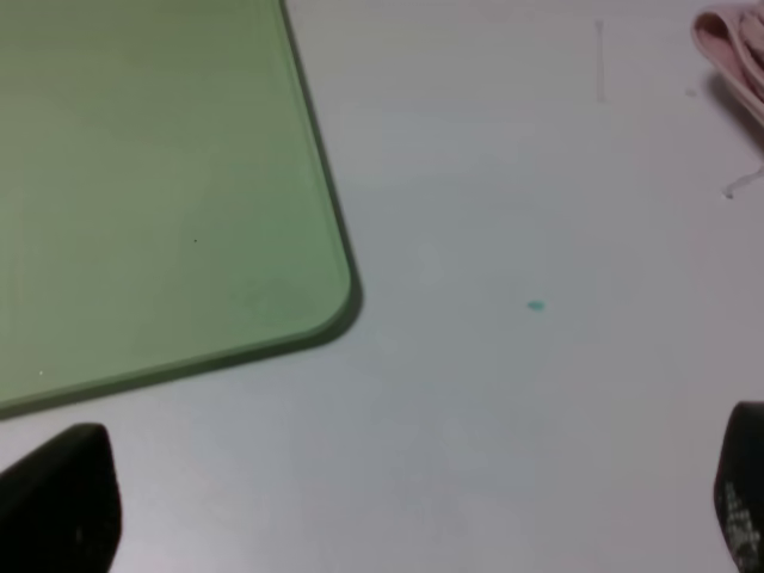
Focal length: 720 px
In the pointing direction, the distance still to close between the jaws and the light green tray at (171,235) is 32.0 centimeters.
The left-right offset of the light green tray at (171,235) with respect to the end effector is 13.4 centimeters to the left.
